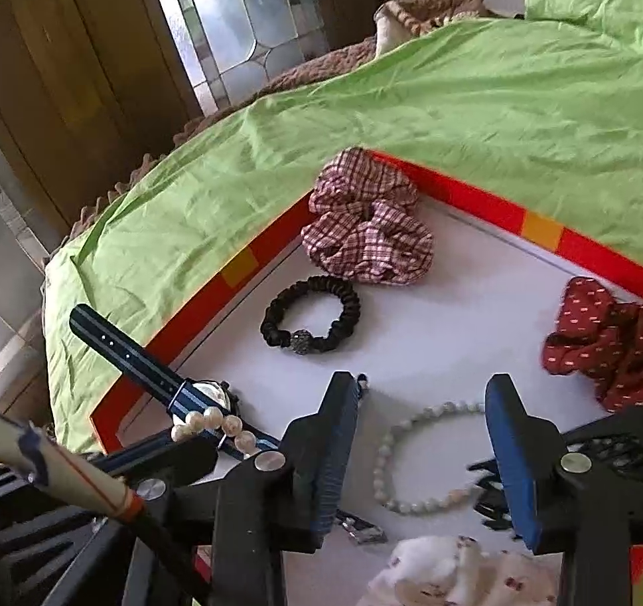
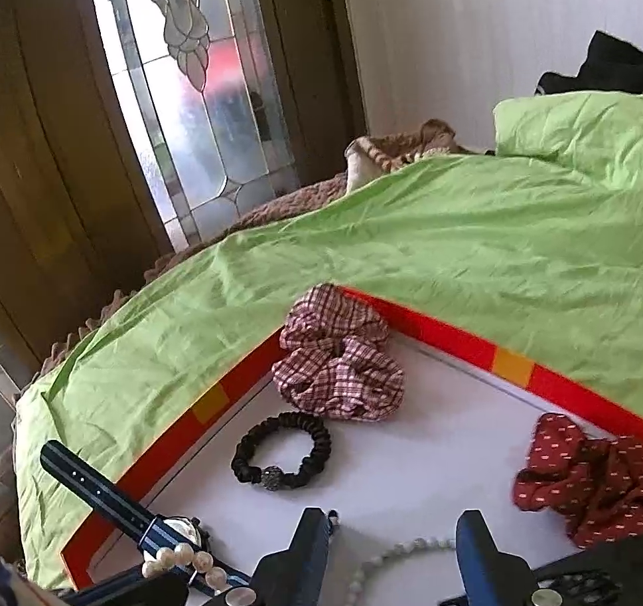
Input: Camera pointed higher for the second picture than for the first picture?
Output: yes
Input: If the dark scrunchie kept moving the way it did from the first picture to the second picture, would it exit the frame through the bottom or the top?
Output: the bottom
